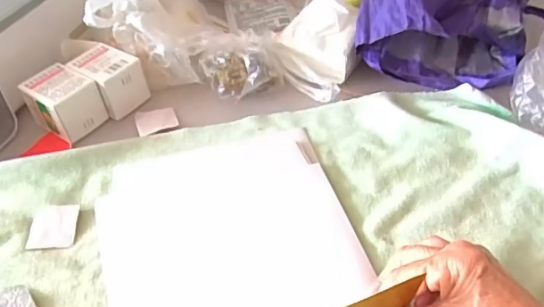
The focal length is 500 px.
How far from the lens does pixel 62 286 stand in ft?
1.284

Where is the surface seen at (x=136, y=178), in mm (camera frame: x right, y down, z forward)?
(-127, 23, 473)

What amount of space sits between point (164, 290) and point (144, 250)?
42mm

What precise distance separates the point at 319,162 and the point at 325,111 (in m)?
0.079

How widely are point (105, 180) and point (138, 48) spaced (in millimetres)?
163

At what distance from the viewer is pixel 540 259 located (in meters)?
0.373

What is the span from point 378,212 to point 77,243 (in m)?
0.253

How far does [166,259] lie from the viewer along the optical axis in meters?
0.406

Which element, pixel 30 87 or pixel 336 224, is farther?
pixel 30 87

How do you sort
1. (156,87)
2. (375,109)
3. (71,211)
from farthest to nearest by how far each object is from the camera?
(156,87) > (375,109) > (71,211)

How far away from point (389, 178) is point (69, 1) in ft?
1.425

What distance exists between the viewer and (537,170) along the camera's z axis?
43.4 cm

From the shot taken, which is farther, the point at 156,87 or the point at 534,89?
the point at 156,87

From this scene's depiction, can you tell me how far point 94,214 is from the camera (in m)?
0.439

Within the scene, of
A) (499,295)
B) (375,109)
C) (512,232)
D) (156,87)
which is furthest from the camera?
(156,87)

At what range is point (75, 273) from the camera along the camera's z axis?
400mm

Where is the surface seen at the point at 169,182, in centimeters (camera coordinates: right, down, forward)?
(-9.5, 2.7, 46.7)

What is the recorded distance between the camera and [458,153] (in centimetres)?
46.3

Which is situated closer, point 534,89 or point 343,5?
point 534,89

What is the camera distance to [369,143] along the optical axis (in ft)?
1.580

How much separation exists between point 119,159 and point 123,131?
0.162 feet

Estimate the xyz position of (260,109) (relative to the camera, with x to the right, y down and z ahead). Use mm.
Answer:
(-12, -48, 547)

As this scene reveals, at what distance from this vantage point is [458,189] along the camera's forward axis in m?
0.428
